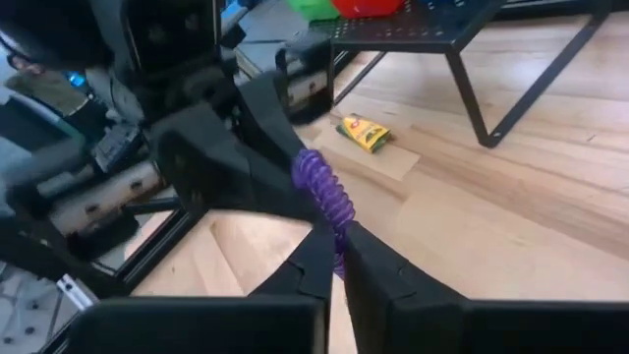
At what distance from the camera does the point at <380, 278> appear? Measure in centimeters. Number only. 6.7
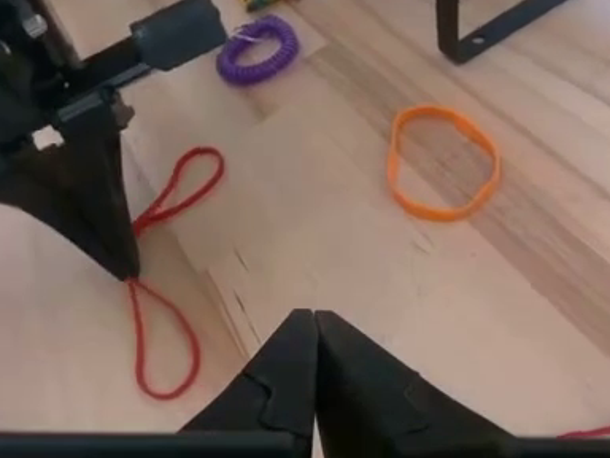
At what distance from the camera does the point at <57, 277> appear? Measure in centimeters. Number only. 26.1
